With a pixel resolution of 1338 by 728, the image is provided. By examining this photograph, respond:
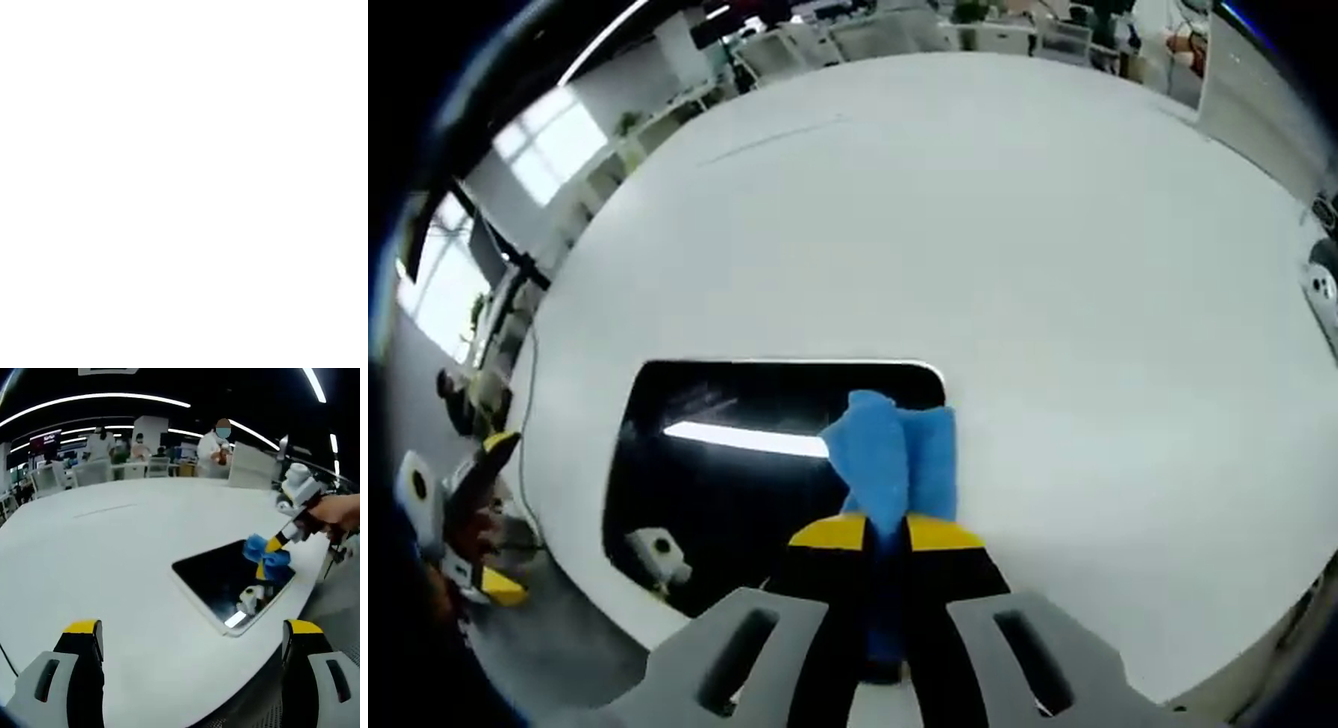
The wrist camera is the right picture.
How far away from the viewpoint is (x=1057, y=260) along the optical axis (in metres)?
0.171

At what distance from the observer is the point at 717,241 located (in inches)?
10.14

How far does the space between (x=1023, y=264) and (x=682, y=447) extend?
0.781 feet

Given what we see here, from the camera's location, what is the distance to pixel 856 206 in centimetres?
23.1

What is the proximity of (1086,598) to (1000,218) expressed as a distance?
235 mm

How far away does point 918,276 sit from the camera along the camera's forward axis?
0.186m

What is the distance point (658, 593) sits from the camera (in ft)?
0.423

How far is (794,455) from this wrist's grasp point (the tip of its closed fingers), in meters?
0.056

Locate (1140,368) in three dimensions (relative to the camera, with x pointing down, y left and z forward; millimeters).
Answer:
(-2, -150, 131)

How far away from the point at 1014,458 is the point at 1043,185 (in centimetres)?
22.0

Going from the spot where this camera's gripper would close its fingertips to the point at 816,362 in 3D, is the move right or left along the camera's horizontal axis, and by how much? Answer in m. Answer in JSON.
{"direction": "left", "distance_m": 0.041}

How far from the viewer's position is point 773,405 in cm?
16.5

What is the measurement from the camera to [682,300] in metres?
0.232

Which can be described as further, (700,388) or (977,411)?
(700,388)

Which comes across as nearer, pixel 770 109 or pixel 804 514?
pixel 804 514

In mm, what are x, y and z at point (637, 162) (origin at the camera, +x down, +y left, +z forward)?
(-2265, 2539, 2203)

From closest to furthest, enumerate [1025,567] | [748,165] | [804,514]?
[1025,567], [804,514], [748,165]

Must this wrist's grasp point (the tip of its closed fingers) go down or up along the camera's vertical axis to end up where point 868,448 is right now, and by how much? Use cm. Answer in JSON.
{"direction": "up", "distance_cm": 2.8}

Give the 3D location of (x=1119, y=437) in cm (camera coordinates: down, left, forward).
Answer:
(3.3, -12.3, 12.1)

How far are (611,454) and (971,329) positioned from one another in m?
0.269

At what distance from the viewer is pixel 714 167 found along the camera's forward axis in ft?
1.203

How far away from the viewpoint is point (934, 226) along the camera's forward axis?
7.96 inches

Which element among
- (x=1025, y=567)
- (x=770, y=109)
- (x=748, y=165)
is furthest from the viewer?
(x=770, y=109)

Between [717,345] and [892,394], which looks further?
[717,345]

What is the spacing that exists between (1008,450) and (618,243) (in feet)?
1.845

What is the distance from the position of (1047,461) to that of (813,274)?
179 mm

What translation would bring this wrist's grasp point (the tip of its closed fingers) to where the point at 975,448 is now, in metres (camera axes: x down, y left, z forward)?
(-0.020, -0.037, 0.011)
